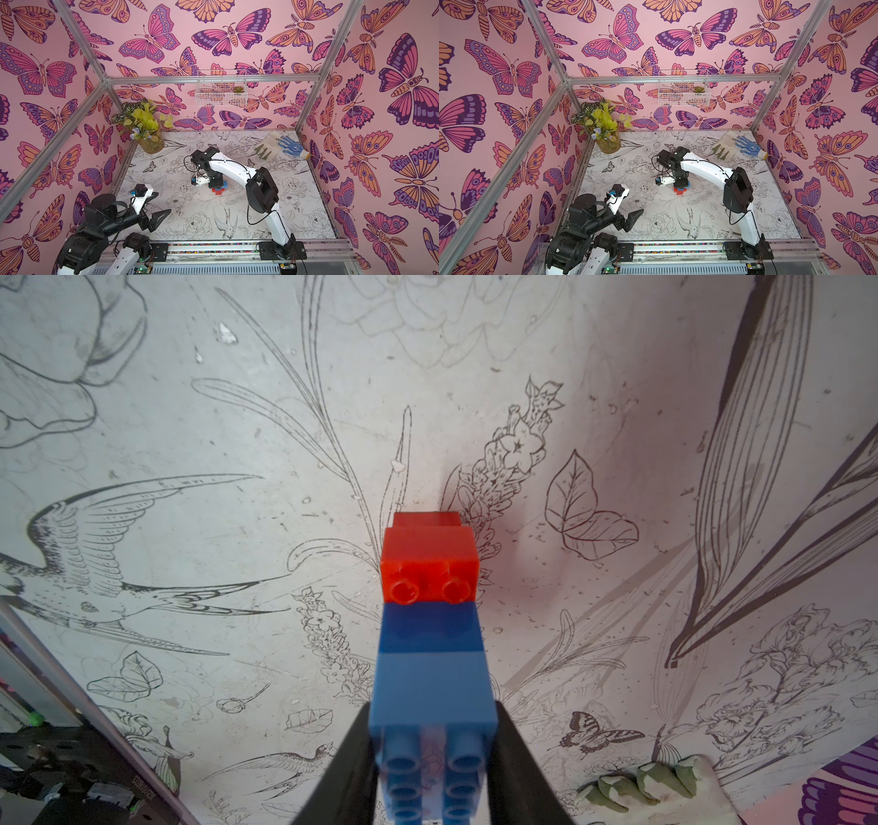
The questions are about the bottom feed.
Query: What depth does the camera see the point at <159, 685> at?
[A] 220 mm [B] 473 mm
Result: [A]
Query: How far into the scene is the red brick at <430, 560>, counting from the camera?
[A] 385 mm [B] 101 mm [C] 197 mm [D] 51 mm
Result: [B]
Query: Which of the point at <641, 702> and the longer blue brick at <432, 685> is at the greater distance from the camera?
[A] the longer blue brick at <432, 685> [B] the point at <641, 702>
Result: [B]
Query: Give the 3D distance separating the red brick at <430, 560> and the longer blue brick at <432, 685>.
[A] 52 mm [B] 35 mm
Result: [B]
Query: Estimate how far from the lens the point at <761, 386> is.
[A] 559 mm [B] 266 mm [C] 61 mm [D] 127 mm
Result: [D]
Query: Depth to the point at <650, 752>, please.
[A] 564 mm [B] 309 mm [C] 93 mm [D] 169 mm
Result: [B]
